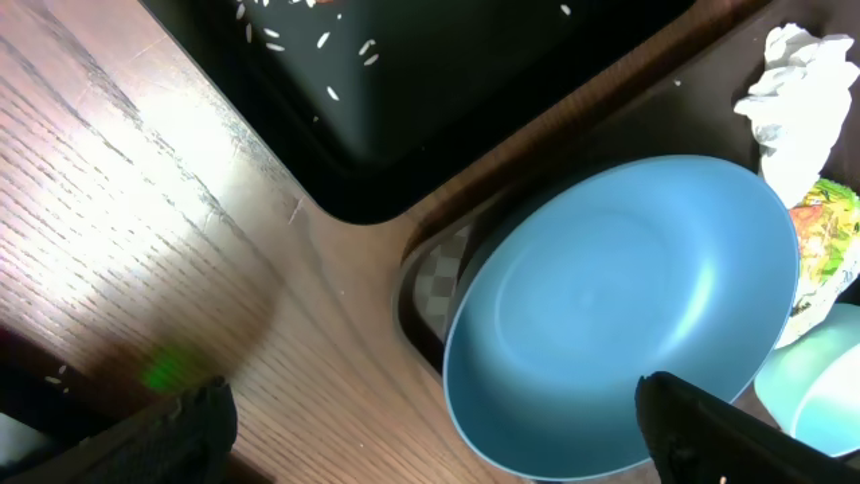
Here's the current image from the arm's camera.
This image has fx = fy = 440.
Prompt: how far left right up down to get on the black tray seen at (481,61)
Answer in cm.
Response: To aim the arm at the black tray seen at (481,61), jog it 2.2 cm to the right and 5.9 cm up.

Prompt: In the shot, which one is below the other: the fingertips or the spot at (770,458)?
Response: The spot at (770,458) appears below the fingertips in the shot.

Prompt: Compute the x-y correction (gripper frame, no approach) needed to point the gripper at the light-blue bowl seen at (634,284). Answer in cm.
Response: Aligning the claw with the light-blue bowl seen at (634,284) in the tool frame takes 12.5 cm to the right and 7.0 cm down.

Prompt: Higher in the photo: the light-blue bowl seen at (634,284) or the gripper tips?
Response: The light-blue bowl seen at (634,284) is higher in the photo.

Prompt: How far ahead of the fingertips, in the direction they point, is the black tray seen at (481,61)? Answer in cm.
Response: Measured along the approach axis, the fingertips are short of the black tray seen at (481,61) by 14.6 cm.

